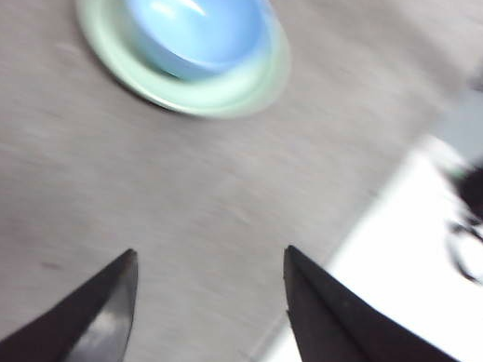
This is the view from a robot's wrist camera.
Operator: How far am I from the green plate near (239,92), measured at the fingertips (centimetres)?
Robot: My estimate: 31.9 centimetres.
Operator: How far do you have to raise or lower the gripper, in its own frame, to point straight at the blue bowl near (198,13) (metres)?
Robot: The gripper should go 0.058 metres up.
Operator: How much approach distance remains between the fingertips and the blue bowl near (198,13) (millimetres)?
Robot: Looks like 368 millimetres.
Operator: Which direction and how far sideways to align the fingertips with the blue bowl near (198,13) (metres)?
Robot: Approximately 0.016 metres left.
